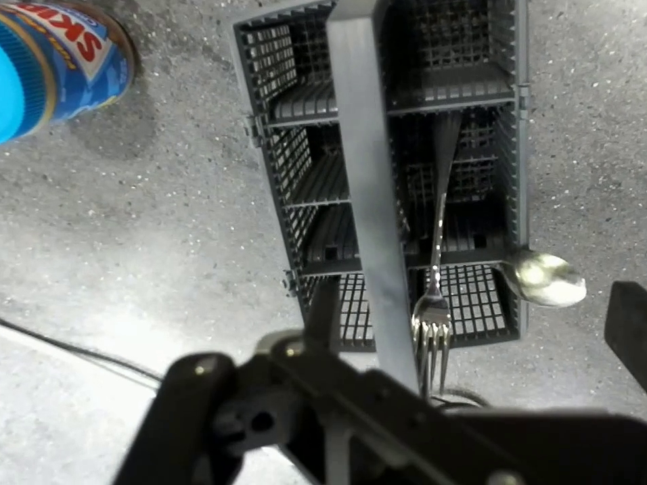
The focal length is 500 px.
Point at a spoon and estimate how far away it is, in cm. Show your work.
Position in the image: (547, 278)
Edge pixels: (498, 271), (586, 287)
Size in the image = sqrt((586 - 498)**2 + (287 - 271)**2) = 89 px
Real size ~ 5.5 cm
Depth = focal length * real size / size in the image = 500 * 5.5 / 89 = 30.9 cm
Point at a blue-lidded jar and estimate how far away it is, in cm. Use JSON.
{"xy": [77, 61], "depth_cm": 31.7}
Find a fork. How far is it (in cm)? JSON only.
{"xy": [432, 312], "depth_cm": 29.3}
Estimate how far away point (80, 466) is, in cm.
62.3
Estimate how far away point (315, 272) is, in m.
0.33
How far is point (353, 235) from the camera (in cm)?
36.0
